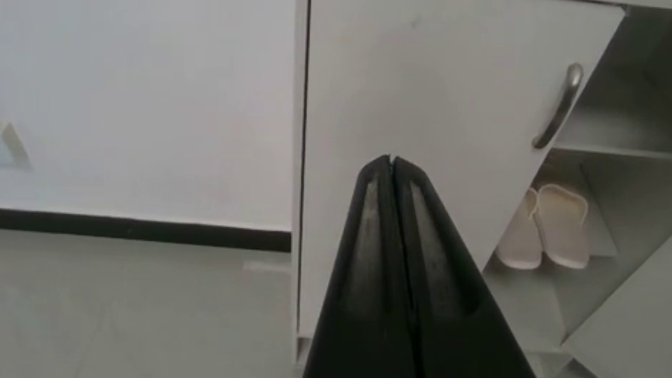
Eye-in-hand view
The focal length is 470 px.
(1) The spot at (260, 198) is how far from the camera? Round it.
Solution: About 90 centimetres.
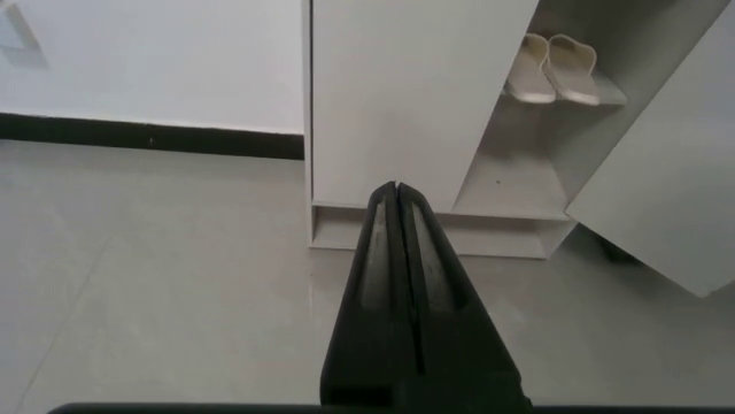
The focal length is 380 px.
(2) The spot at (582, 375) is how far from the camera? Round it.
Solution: About 62 centimetres.
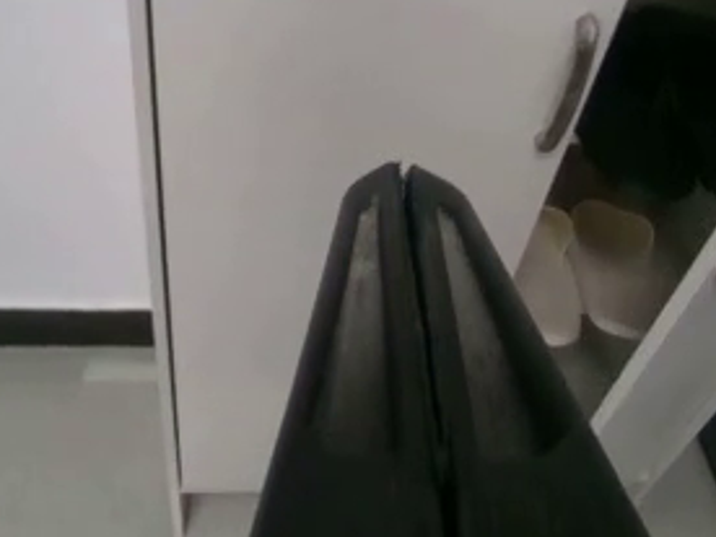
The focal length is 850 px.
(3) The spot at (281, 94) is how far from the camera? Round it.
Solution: About 43 centimetres.
